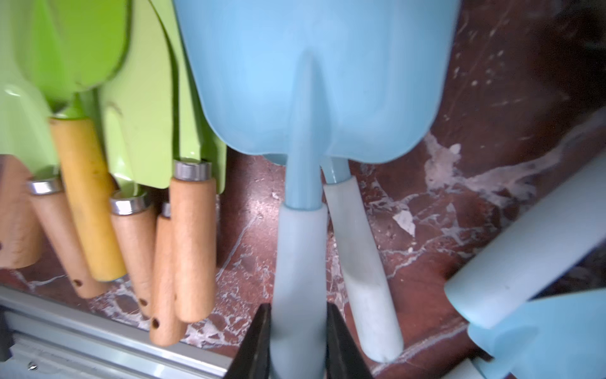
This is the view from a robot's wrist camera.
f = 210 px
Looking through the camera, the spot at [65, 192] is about 5.0in away.
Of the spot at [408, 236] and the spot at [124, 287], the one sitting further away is the spot at [124, 287].
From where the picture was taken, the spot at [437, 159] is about 4.4in away.
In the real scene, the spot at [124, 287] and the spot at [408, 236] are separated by 8.9in, point to point.
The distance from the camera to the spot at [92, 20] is 3.9in.
